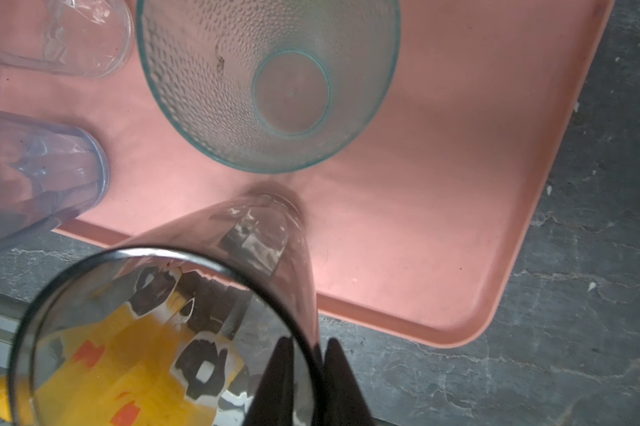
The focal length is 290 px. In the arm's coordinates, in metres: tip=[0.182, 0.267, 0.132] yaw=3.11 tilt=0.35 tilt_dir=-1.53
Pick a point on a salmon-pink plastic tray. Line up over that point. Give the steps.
Salmon-pink plastic tray: at (417, 204)
Where the gripper would land: (309, 238)
Gap right in the picture ~ 0.077 m
Gap up in the picture ~ 0.023 m
Picture right, in the arm's axes = (cos(yaw), sin(yaw)) = (cos(3.11), sin(3.11)) = (-1.000, 0.032)
Picture up, in the arm's axes = (-sin(yaw), cos(yaw)) = (-0.032, -1.000)
Move = gap right * picture right + gap up * picture up = 0.077 * (-1.000, 0.032) + 0.023 * (-0.032, -1.000) = (-0.078, -0.021) m
New position = tip + move = (0.182, 0.267) + (-0.078, -0.021) = (0.104, 0.246) m
Distance to move = sqrt((-0.078)**2 + (-0.021)**2) = 0.081 m
Lined up to begin with (within 0.02 m)? 0.081 >= 0.02, so no
